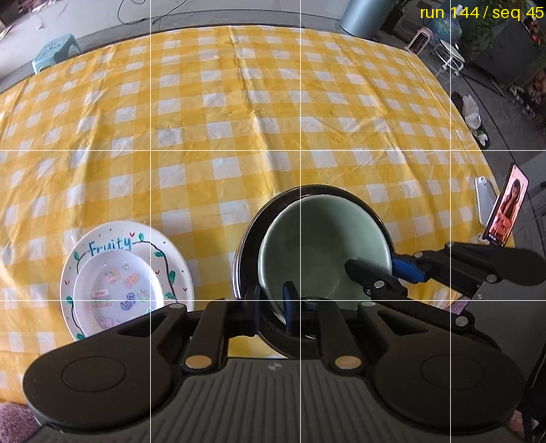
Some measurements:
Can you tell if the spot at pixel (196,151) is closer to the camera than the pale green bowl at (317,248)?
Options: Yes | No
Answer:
No
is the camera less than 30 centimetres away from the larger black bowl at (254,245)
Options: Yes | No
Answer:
Yes
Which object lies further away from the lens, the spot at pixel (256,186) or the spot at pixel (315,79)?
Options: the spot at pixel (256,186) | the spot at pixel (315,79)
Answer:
the spot at pixel (315,79)
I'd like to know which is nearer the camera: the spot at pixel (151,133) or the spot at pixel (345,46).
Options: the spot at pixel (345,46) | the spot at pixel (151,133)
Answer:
the spot at pixel (151,133)
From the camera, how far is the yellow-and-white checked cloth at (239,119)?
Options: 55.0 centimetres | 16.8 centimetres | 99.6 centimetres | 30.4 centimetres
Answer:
30.4 centimetres
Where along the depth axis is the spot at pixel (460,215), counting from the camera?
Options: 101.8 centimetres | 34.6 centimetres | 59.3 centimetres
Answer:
34.6 centimetres
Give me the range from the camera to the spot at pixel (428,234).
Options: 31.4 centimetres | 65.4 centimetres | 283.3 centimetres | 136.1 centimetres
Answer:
31.4 centimetres
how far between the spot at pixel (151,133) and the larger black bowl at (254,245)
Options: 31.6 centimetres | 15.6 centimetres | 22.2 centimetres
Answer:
22.2 centimetres
